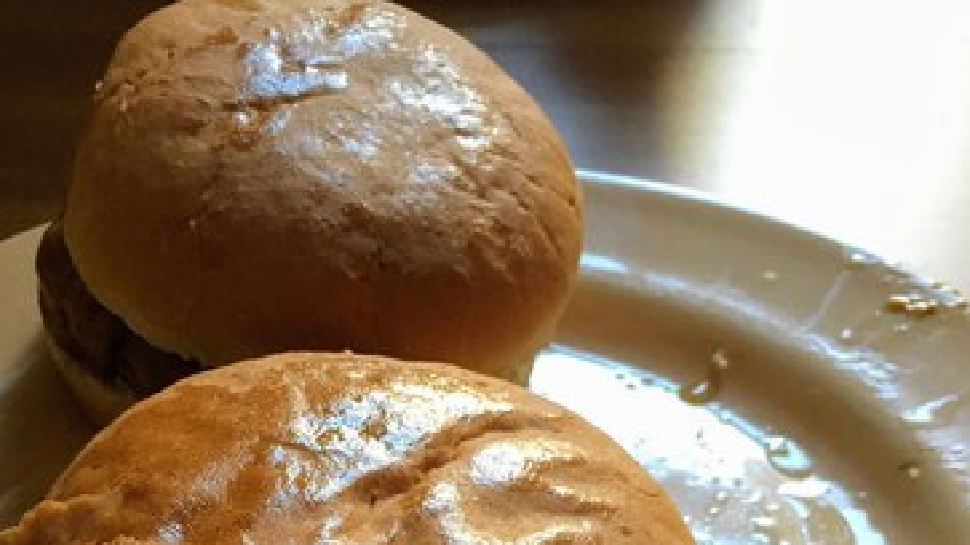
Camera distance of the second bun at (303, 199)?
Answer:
44.7 cm
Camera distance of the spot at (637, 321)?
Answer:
52.1 cm
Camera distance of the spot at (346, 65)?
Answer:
47.6 cm
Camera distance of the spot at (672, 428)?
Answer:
50.3 cm
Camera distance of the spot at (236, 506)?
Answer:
38.2 cm
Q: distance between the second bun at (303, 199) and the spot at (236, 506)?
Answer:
8.8 cm
